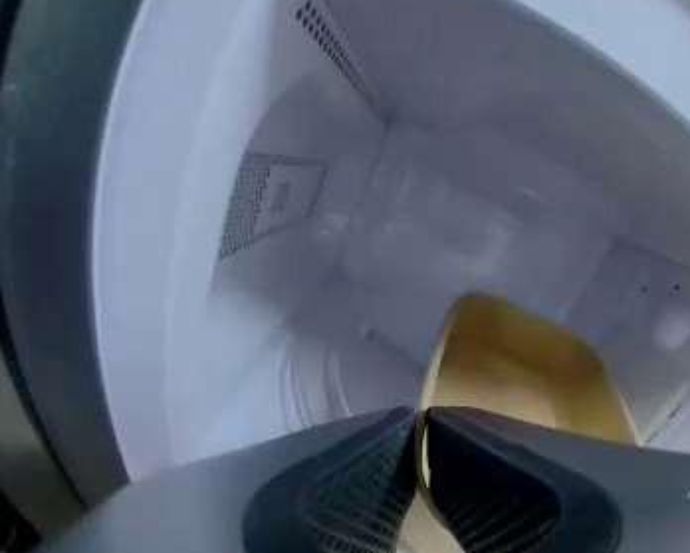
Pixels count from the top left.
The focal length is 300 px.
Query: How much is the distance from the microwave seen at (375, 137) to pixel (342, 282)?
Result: approximately 14.5 cm
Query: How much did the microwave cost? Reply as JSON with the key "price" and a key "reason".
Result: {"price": null, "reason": "The photo doesn't show what the microwave cost, so I can't tell."}
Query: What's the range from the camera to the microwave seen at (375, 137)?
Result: approximately 26.2 cm
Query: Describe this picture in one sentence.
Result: A gripper with two dark ribbed fingertips holds a yellowish container by its rim inside an open, white-walled microwave.
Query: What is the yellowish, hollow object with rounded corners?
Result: It is an open container, like a food box or bowl.
